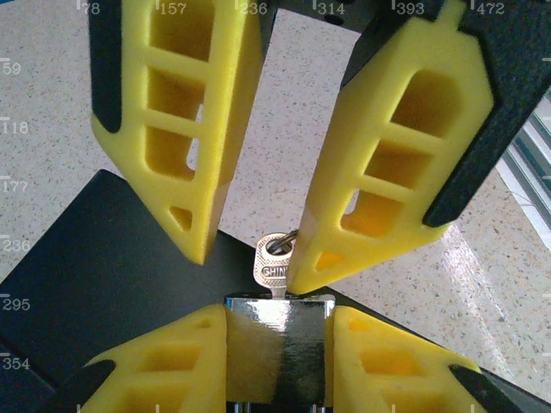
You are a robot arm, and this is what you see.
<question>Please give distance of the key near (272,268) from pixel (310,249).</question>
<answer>Around 2.4 centimeters, point to point.</answer>
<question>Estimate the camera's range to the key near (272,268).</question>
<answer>Around 9.4 centimeters.</answer>
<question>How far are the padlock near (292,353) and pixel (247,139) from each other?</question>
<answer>roughly 29.1 centimeters</answer>
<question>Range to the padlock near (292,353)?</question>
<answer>That's 8.3 centimeters.</answer>
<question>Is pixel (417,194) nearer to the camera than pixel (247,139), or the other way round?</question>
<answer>It looks like pixel (417,194) is nearer.</answer>
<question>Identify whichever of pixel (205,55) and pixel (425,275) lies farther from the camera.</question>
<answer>That's pixel (425,275).</answer>
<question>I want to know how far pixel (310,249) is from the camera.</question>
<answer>That's 7.3 centimeters.</answer>
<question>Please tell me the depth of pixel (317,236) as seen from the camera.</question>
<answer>Approximately 7.1 centimeters.</answer>
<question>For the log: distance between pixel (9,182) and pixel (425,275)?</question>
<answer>I get 43.5 centimeters.</answer>
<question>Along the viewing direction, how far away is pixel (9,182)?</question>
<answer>I'd say 36.4 centimeters.</answer>
